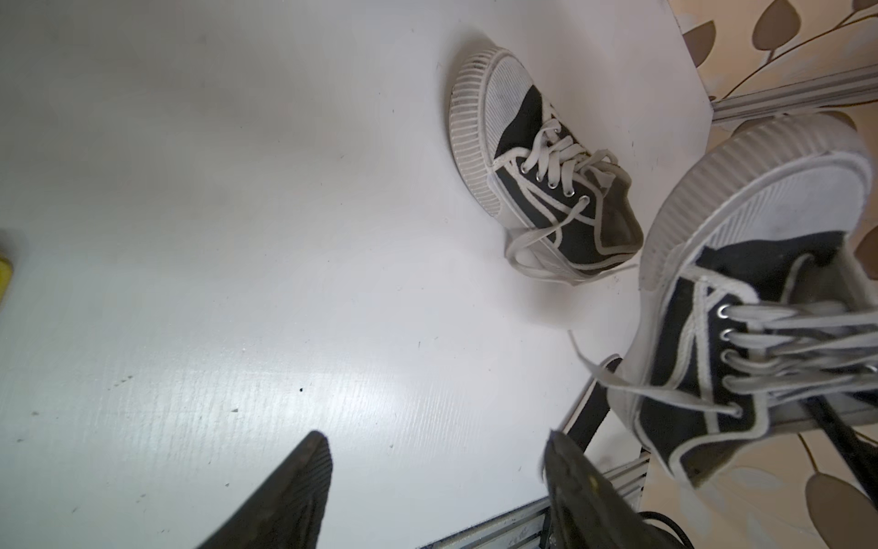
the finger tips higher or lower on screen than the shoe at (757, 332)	lower
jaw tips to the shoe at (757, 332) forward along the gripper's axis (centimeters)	9
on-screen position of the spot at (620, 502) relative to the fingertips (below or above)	below
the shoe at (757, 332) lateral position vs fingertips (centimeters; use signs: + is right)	19
